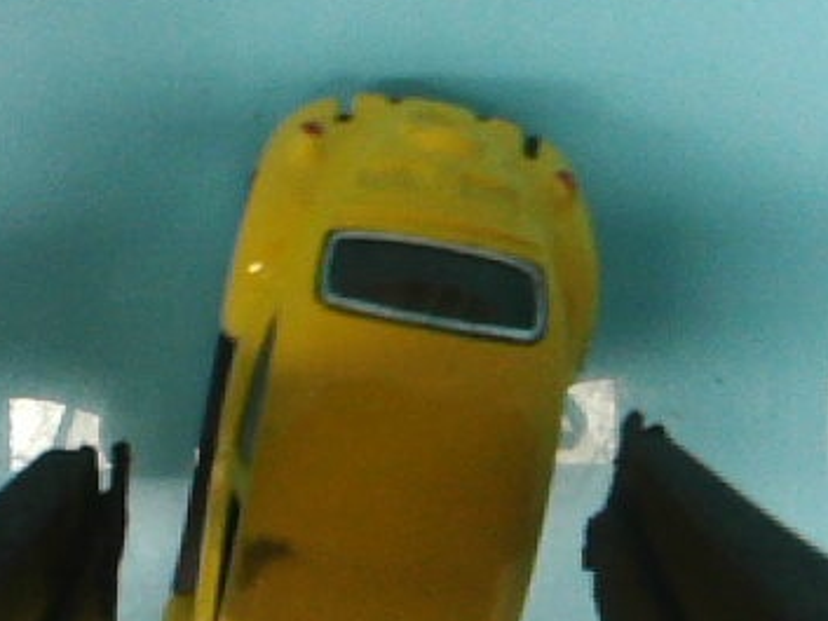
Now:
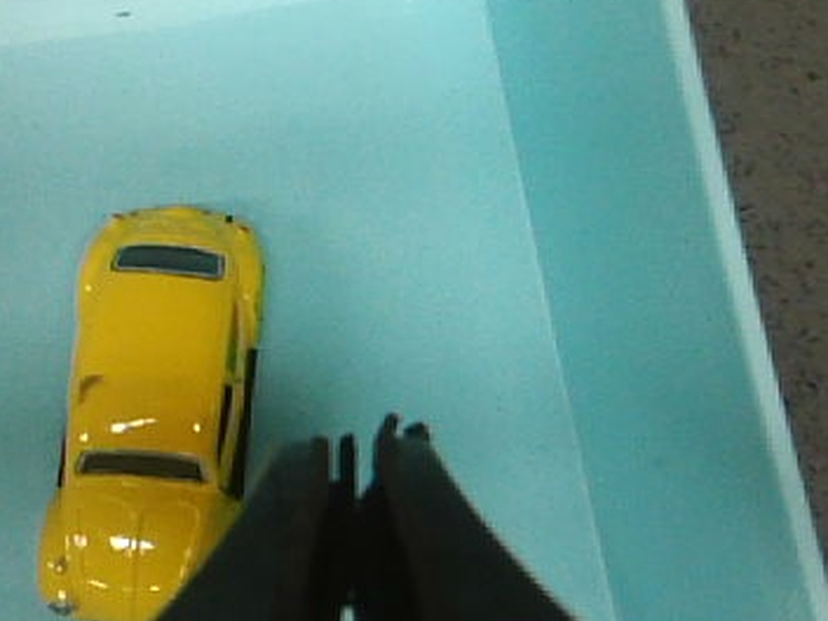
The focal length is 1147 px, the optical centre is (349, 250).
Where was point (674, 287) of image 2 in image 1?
out of view
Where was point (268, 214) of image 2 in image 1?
[597, 120]
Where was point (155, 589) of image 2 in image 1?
out of view
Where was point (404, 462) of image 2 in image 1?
on the gripper
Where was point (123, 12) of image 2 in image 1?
out of view
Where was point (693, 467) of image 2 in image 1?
out of view
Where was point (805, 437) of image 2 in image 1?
out of view
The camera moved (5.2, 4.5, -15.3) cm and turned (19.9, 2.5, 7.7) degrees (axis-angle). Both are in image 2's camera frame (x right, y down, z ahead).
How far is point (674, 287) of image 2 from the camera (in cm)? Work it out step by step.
In image 1: out of view, so can't triangulate
Depth by eye ≈ 24.1 cm
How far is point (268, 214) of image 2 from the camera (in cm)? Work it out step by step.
In image 1: (597, 120)
Lens distortion: small
Without the rotation = (597, 120) rotated by (-19.9, -2.5, -7.7) degrees = (556, 493)
Disparity in x = 556 − 268 = 288 px
Pixels from centre = 556 − 349 = 207 px
Depth = (focal length × move right − pixels from centre × move ahead) ÷ disparity = (1147 × 5.2 − 207 × (-15.3)) ÷ 288 = (5964.4 − (-3167.1)) ÷ 288 = 9131.5 ÷ 288 = 31.7 cm
